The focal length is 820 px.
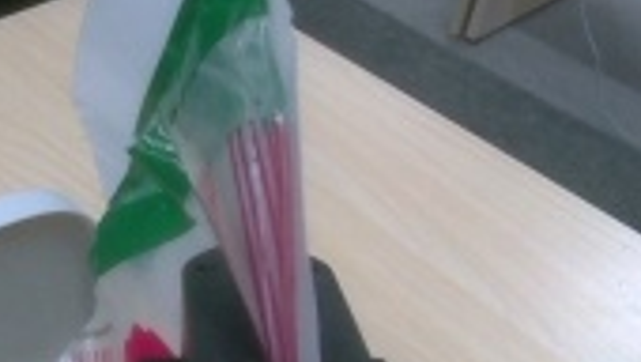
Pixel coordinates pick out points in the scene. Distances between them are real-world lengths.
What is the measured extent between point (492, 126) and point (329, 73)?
1.134 m

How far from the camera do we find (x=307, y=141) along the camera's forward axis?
529 millimetres

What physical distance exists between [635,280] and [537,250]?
53 millimetres

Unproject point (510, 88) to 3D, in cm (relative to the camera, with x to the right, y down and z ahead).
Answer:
(37.5, -18.3, 178.7)

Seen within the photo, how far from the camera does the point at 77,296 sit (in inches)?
9.08

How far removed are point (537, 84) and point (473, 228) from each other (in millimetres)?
1378

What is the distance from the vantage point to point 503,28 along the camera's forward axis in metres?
1.953

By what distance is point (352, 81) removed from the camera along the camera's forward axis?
0.587 meters

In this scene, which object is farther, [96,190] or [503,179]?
[503,179]

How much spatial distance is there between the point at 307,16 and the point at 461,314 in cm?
152.1

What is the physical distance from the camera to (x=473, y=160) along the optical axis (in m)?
0.542

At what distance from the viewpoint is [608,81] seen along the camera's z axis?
186.5 cm

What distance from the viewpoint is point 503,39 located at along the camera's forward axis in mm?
1926

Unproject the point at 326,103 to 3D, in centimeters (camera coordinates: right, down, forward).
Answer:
(0.1, -5.0, 56.2)

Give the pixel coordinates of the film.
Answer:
(205, 47)

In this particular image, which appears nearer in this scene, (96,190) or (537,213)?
(96,190)

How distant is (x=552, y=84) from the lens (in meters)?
1.818

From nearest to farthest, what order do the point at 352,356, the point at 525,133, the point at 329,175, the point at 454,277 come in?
the point at 352,356 → the point at 454,277 → the point at 329,175 → the point at 525,133
